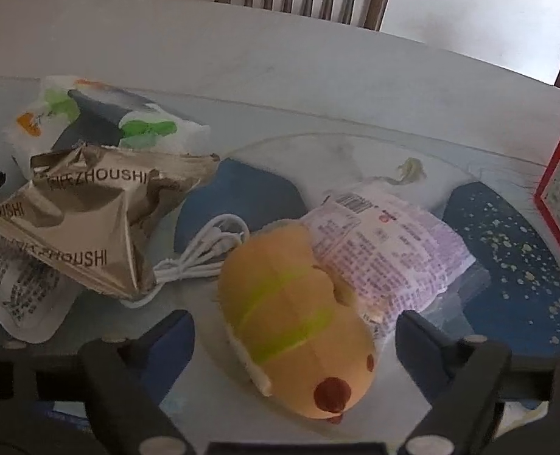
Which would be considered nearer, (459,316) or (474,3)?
(459,316)

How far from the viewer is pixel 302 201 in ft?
0.907

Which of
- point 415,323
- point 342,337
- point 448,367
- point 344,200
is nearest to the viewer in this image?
point 448,367

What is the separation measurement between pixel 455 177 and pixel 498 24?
3.565ft

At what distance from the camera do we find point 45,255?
164 millimetres

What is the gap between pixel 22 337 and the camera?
0.516 ft

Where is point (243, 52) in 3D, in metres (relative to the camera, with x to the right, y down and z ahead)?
(-0.039, -0.183, 0.450)

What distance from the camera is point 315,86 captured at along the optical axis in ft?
1.348

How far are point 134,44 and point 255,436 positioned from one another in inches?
16.28

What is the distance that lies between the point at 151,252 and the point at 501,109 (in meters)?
0.417

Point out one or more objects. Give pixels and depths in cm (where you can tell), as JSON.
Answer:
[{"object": "pink-printed packet", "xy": [386, 247], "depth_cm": 19.0}, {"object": "white cable", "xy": [204, 247]}, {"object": "orange plush toy", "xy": [296, 319], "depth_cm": 15.5}]

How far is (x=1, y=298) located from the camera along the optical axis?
0.542ft

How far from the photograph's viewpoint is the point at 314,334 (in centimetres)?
15.3

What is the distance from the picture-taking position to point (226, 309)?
0.173 metres

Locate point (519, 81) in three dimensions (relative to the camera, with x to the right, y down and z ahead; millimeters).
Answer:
(340, -206, 556)

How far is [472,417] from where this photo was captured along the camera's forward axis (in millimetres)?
63

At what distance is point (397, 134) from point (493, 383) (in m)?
0.313

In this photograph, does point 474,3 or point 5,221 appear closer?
point 5,221
